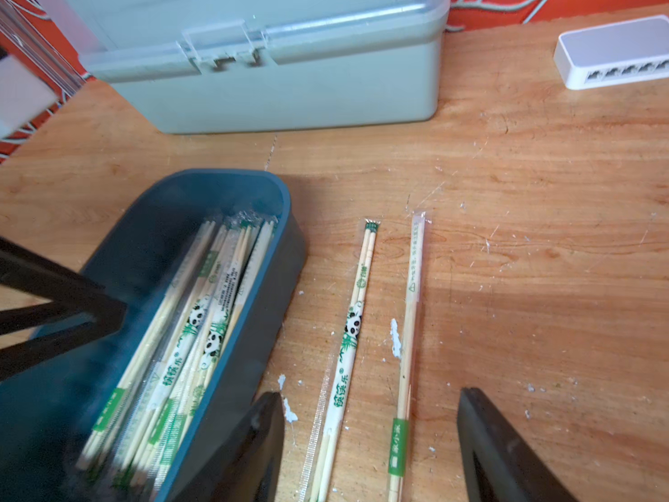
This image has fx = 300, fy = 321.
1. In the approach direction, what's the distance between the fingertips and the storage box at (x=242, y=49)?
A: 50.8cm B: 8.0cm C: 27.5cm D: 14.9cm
C
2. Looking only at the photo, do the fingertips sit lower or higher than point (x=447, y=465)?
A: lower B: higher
B
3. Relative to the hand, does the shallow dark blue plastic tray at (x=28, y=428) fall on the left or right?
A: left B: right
A
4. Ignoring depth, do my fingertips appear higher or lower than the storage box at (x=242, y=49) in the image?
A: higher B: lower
B
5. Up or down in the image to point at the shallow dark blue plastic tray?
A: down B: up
A
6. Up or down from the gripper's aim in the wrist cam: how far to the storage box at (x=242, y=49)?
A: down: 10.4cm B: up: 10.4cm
B
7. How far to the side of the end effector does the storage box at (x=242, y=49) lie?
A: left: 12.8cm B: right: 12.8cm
A
